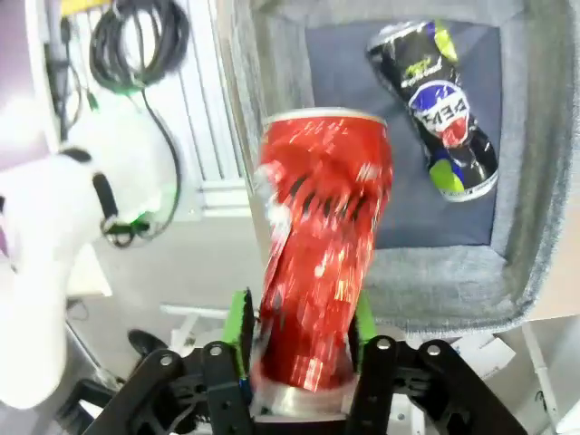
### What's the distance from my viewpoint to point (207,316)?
171.2 centimeters or so.

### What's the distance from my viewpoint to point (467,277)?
28.1 centimeters or so.

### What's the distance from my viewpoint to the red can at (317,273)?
10.8 centimeters or so.

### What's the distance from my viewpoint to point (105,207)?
34.0 centimeters or so.

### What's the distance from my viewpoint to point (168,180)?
46.8 centimeters or so.

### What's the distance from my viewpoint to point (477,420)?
6.5 centimeters or so.

